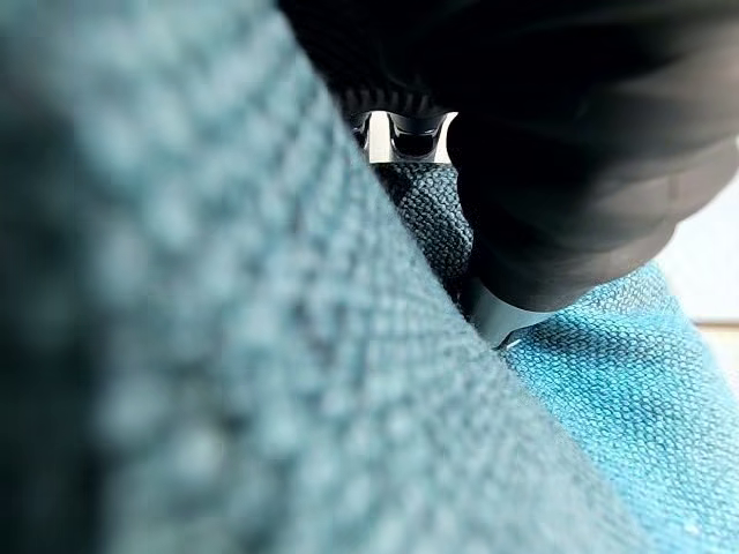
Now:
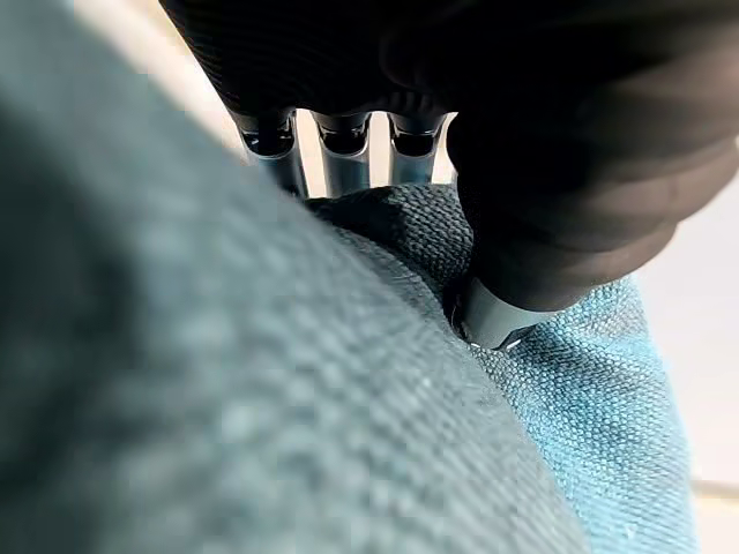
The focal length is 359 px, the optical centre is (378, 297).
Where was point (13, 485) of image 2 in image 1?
on the gripper
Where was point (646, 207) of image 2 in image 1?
on the gripper
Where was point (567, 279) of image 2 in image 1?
on the gripper
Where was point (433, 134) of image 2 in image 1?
on the gripper
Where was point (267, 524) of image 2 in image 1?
out of view
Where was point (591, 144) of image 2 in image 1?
on the gripper
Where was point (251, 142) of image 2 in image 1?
out of view
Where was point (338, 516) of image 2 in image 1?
out of view
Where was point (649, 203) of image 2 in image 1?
on the gripper
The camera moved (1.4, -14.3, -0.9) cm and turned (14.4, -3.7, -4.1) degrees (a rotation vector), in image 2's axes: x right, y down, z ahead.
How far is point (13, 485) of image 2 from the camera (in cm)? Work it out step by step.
Same point in image 1: it moves with the camera, so can't triangulate
Estimated depth ≈ 3.3 cm
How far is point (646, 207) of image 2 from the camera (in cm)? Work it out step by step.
Same point in image 1: it moves with the camera, so can't triangulate
Estimated depth ≈ 4.7 cm
